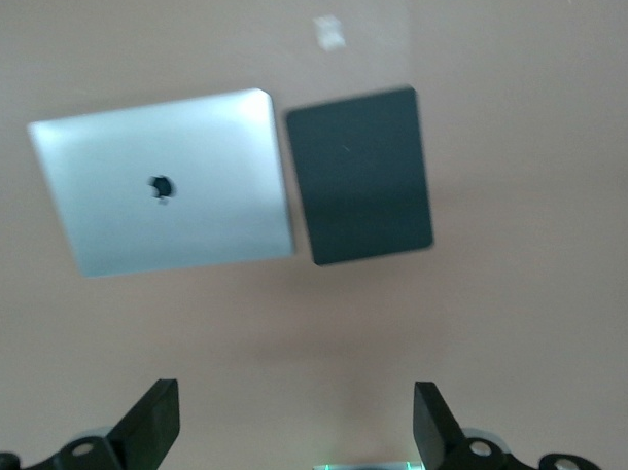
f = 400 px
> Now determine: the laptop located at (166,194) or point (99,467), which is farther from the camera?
the laptop located at (166,194)
